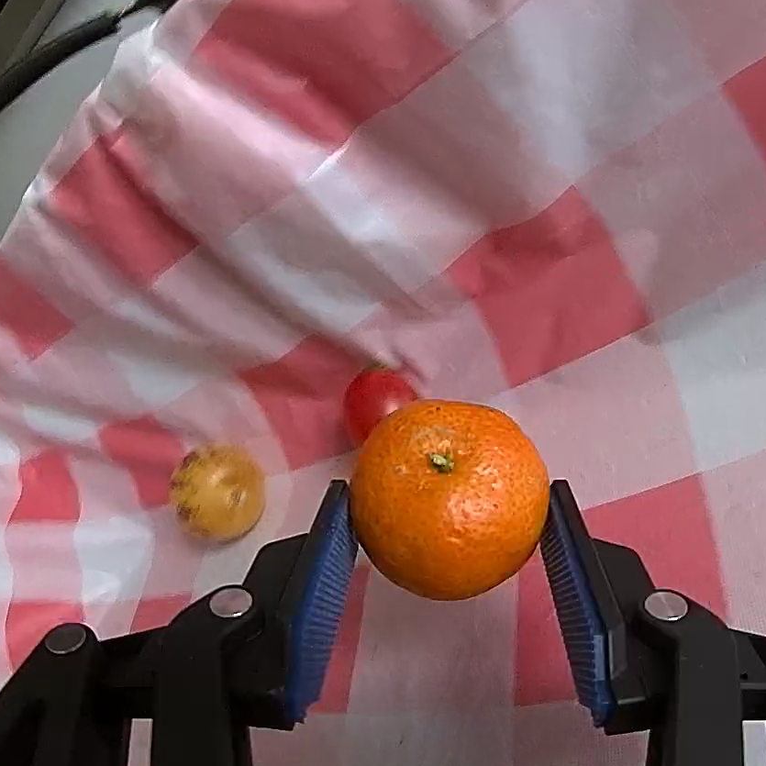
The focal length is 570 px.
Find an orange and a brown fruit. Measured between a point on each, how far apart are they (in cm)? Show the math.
Orange: at (449, 488), depth ≈ 9.9 cm
Brown fruit: at (215, 484), depth ≈ 22.2 cm
Difference in the image plane ≈ 10.4 cm
Depth difference = 22.2 − 9.9 = 12.3 cm
Straight-line distance = √(difference in the image plane² + depth difference²) = √(10.4² + 12.3²) = 16.1 cm
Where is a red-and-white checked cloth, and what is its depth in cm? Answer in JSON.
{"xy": [729, 116], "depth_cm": 14.1}
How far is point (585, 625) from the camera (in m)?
0.074
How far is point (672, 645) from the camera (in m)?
0.065
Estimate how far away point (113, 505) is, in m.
0.293
